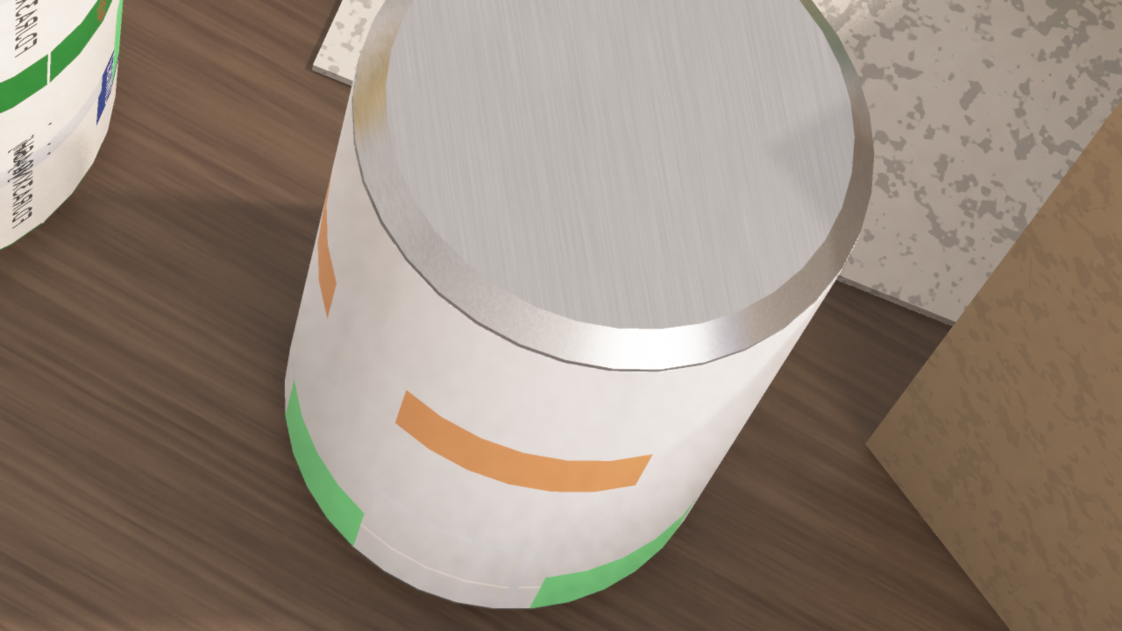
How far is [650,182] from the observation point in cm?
39.0

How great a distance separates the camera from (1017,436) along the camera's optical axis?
45.6 centimetres

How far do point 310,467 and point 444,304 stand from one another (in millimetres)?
93

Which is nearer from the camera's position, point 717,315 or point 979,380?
point 717,315

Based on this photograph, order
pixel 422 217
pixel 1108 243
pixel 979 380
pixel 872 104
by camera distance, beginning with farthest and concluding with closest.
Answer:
pixel 872 104, pixel 979 380, pixel 1108 243, pixel 422 217

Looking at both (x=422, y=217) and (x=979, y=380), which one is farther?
(x=979, y=380)

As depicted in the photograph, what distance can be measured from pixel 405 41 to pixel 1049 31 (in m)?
0.19

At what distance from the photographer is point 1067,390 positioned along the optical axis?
0.44 meters

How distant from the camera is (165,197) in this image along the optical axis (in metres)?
0.50

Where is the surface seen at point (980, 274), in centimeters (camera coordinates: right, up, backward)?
(7.6, 0.7, -51.9)

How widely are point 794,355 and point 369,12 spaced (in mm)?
99

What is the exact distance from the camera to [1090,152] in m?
0.40

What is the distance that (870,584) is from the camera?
492 mm

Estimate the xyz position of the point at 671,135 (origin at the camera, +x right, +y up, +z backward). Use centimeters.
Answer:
(1.5, 2.5, -39.4)

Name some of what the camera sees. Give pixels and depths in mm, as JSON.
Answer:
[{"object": "can", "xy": [564, 277], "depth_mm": 382}]

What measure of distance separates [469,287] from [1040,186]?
0.18 metres

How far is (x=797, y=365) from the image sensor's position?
50.7 cm

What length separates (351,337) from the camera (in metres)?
0.42
